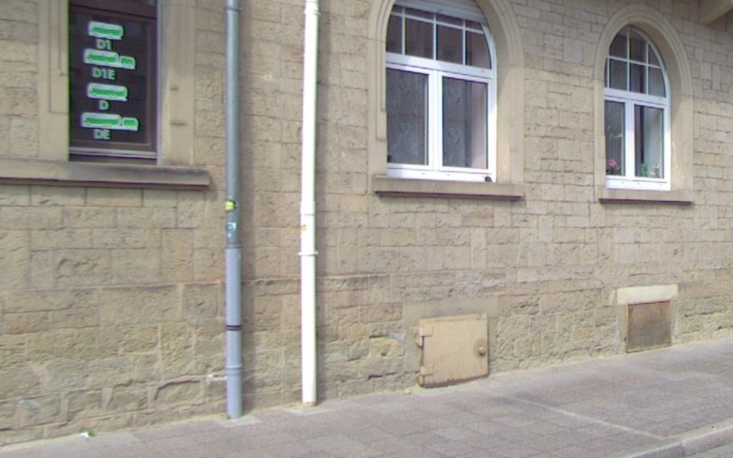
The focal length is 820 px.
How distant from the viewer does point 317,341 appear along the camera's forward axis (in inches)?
270

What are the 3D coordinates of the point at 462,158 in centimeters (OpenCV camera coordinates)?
(103, -73, 868)

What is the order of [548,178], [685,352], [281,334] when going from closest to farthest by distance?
[281,334]
[548,178]
[685,352]

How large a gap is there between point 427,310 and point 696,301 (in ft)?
13.8

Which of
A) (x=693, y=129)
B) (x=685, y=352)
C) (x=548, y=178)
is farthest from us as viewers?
(x=693, y=129)

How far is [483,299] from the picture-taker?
785cm

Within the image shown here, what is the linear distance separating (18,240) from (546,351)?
5.03 m

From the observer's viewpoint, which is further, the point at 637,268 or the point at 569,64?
the point at 637,268

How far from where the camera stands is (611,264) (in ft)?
29.3

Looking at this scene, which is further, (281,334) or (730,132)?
(730,132)

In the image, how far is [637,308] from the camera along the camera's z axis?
9.17m

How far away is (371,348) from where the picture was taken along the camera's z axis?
717cm

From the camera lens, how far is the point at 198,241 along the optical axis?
6.36m

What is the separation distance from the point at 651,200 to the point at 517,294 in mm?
2416

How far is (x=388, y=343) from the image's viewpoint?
7.26 m

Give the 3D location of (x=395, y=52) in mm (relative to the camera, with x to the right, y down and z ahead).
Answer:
(284, -1585, 7628)

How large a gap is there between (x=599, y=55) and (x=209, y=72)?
455cm

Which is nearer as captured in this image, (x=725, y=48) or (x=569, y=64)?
(x=569, y=64)

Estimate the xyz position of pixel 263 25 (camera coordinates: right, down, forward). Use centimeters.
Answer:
(-80, -156, 667)

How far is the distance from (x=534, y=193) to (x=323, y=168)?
8.16 ft

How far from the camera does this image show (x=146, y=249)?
6152 mm

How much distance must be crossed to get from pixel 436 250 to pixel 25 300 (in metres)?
3.44

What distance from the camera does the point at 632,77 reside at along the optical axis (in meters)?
10.4
